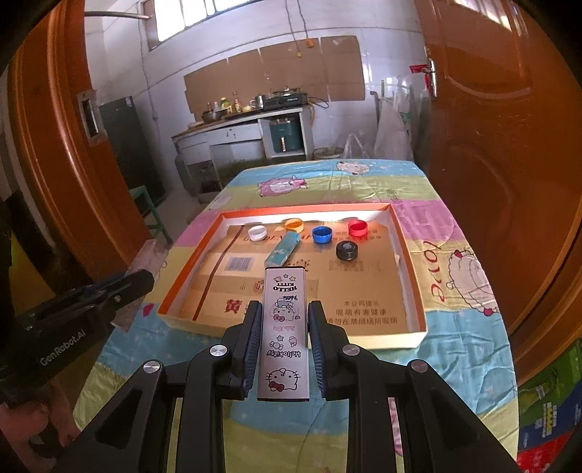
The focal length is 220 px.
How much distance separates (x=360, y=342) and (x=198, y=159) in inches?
81.40

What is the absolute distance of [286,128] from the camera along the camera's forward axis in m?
1.601

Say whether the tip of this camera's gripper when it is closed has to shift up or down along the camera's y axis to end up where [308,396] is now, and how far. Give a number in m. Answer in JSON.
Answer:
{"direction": "down", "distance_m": 0.031}

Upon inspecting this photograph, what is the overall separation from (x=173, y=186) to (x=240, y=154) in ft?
3.995

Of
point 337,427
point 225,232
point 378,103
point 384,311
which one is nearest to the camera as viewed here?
point 337,427

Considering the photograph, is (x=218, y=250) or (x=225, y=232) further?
(x=225, y=232)

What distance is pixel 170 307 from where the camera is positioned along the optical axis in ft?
0.856

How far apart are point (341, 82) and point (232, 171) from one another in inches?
52.62

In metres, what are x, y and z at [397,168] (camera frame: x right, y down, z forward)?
(0.296, -0.217, 0.523)

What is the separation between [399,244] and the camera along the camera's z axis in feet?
0.903

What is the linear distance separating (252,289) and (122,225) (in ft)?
0.812

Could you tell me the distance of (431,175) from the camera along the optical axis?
878 millimetres

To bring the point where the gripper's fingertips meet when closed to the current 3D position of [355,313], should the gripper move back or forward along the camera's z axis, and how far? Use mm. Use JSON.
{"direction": "forward", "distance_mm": 102}

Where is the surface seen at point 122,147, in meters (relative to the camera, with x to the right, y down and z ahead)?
(-1.843, -1.147, 1.833)

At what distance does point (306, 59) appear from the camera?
146.9 cm

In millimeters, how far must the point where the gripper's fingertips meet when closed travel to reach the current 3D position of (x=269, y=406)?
117

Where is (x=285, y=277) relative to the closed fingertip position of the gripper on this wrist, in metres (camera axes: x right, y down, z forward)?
(-0.002, -0.020, 0.002)

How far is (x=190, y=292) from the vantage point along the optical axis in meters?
0.294

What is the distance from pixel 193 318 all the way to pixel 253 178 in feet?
1.494

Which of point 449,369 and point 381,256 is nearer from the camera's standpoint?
point 449,369

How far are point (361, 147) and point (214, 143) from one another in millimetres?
1201

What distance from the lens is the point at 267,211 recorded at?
1.258 ft

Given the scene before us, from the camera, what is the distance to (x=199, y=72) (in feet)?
5.456

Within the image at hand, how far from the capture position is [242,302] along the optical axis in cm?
26.9

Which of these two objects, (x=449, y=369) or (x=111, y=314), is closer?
(x=111, y=314)

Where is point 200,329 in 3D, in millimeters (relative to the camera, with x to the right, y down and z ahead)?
(-97, 90, 230)

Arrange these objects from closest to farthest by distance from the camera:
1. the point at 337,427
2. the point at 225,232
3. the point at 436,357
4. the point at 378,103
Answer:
the point at 337,427 → the point at 436,357 → the point at 225,232 → the point at 378,103
